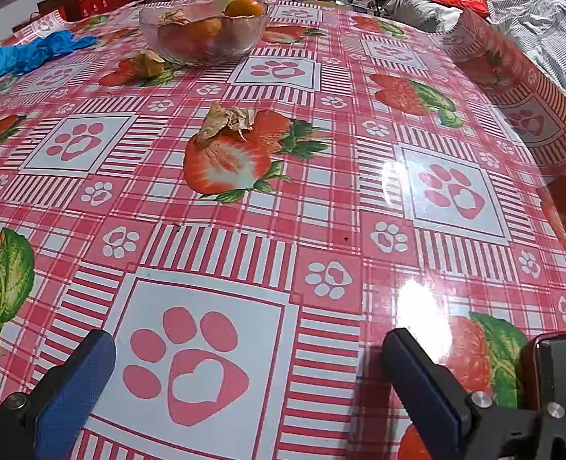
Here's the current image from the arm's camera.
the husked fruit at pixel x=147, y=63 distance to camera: 22.5 cm
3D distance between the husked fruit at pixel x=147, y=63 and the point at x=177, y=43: 3.2 cm
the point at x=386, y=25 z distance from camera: 41.0 cm
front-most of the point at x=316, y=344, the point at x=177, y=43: the point at x=316, y=344
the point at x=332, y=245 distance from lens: 14.3 cm
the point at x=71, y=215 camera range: 14.1 cm
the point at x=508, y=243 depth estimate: 15.4 cm
